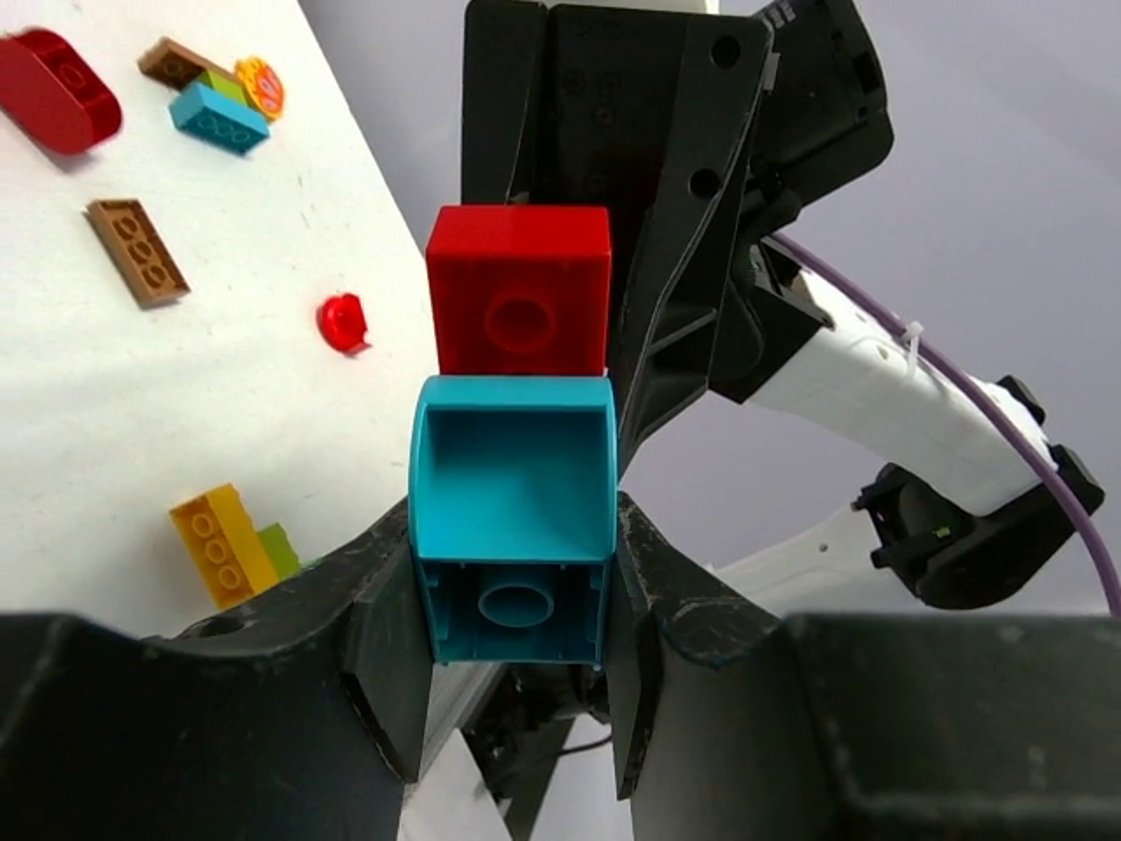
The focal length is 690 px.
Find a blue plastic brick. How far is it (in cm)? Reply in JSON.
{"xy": [204, 113], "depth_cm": 49.4}
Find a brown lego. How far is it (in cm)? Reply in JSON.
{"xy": [126, 232], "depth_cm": 40.9}
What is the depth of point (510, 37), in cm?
17.8
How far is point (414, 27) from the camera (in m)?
0.774
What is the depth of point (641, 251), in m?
0.170
